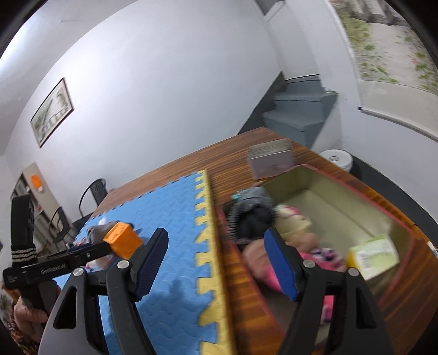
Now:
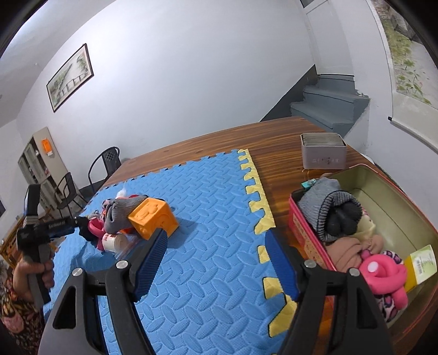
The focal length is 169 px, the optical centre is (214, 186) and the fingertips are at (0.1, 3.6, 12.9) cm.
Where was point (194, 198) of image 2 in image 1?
[157, 220]
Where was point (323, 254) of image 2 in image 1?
[239, 256]
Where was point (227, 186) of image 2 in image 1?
[182, 206]
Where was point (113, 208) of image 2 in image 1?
[91, 233]
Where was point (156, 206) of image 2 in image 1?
[123, 228]
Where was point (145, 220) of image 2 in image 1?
[114, 240]
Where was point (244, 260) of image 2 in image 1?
[184, 265]
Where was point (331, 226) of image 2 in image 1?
[243, 230]
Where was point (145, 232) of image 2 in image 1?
[116, 249]
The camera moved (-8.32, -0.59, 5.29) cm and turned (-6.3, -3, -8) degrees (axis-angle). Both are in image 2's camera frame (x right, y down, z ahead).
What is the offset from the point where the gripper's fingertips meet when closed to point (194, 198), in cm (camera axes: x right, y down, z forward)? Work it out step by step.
Same point in image 1: (157, 220)
Lens distortion: too large to triangulate
Depth ~ 33.6 cm
Right of the camera = (x - centre x) * depth / focal length = (194 - 214) * 33.6 / 169 = -4.0 cm
Down from the camera = (y - centre y) * depth / focal length = (198 - 186) * 33.6 / 169 = 2.4 cm
Offset = (right, down, depth) - fingertips = (-4.0, 2.4, 33.6) - (0.1, 3.6, 12.9) = (-4.1, -1.2, 20.7) cm
Between the fingers? no
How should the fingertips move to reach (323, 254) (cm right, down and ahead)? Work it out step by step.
Same point in image 1: (239, 256)
Lens distortion: too large to triangulate
Depth ~ 13.5 cm
Right of the camera ~ 11.0 cm
Down from the camera ~ 6.9 cm
Offset = (right, down, depth) - fingertips = (11.0, 6.9, 13.5) - (0.1, 3.6, 12.9) = (10.9, 3.3, 0.6) cm
Between the fingers? no
